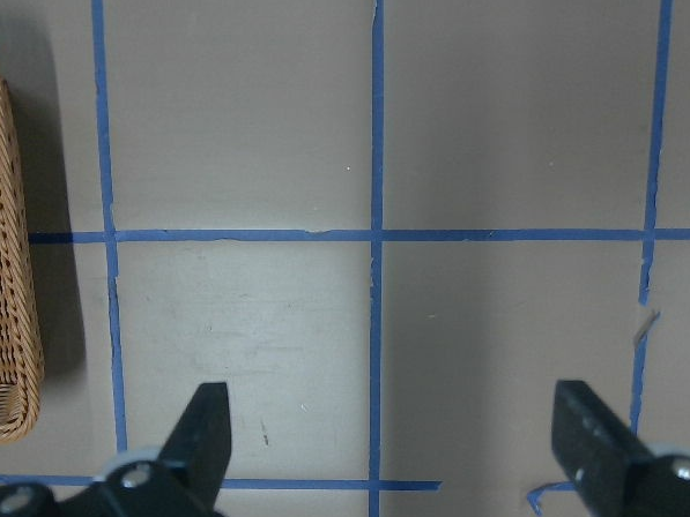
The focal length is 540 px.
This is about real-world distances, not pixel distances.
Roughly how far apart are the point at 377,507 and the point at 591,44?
0.453 metres

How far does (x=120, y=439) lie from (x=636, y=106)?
548 mm

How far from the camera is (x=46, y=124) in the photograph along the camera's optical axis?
473mm

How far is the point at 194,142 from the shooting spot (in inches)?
18.53

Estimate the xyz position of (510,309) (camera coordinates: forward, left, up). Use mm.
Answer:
(480, -147, -46)

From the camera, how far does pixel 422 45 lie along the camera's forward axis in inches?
17.86

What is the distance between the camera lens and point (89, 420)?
19.97 inches

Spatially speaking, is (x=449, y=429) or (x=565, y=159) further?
(x=449, y=429)

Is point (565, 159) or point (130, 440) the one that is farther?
point (130, 440)

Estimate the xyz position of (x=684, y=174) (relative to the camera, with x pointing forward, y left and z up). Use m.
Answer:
(0.459, -0.291, 0.072)

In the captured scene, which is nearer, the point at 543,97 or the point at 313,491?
the point at 543,97

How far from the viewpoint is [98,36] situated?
18.17 inches

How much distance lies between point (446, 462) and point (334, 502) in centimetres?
11.3

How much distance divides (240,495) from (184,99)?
0.367 m

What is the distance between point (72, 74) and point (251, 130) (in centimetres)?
16.1

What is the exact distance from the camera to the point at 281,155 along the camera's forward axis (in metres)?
0.470

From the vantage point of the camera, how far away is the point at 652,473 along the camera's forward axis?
10.0 centimetres

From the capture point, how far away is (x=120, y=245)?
48.5cm

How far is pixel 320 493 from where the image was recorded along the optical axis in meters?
0.509

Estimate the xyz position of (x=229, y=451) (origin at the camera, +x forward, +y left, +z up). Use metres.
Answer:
(0.145, 0.031, -0.052)

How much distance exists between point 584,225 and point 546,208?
0.037m
